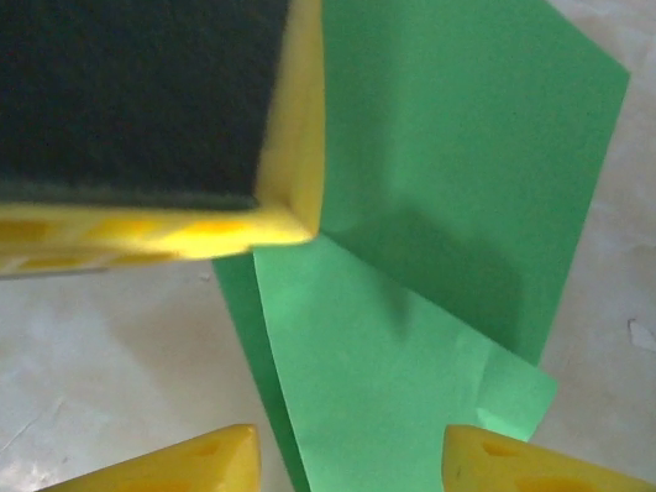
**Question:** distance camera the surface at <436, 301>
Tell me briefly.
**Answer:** Close to 13.3 cm.

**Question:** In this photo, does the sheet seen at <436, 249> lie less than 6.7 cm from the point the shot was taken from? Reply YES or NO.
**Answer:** NO.

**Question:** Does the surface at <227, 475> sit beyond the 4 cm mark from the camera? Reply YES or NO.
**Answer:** YES.

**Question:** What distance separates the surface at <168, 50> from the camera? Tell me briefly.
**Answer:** I'd say 4.5 cm.

